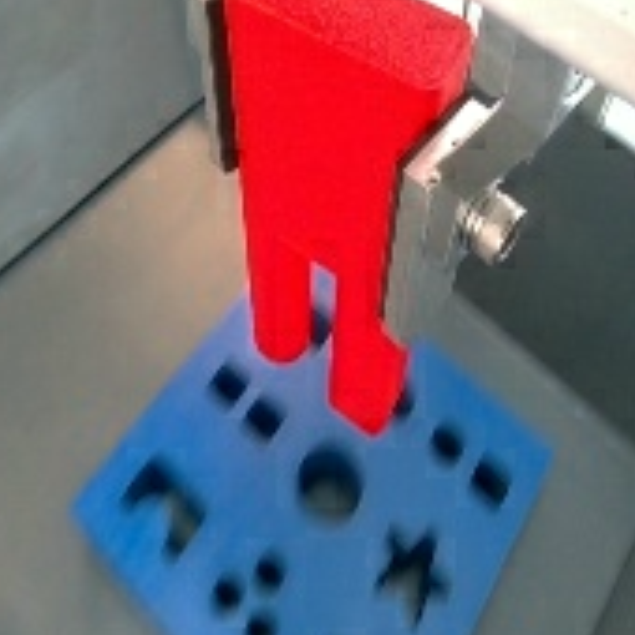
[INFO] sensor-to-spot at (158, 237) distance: 20.7 inches
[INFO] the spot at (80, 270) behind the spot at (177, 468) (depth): 5.1 inches
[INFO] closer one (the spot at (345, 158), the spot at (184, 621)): the spot at (345, 158)
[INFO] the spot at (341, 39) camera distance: 4.5 inches
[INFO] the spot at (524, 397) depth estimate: 18.5 inches
